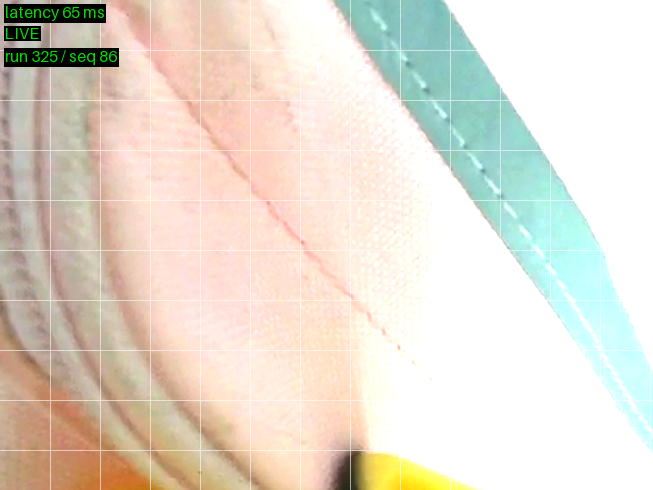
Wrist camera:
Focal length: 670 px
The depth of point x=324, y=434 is 0.085m.
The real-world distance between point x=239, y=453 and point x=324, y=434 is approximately 0.015m.
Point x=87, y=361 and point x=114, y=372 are 0.003m apart.
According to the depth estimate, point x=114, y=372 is 0.068m from the camera.
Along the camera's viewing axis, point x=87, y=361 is 0.068m out.
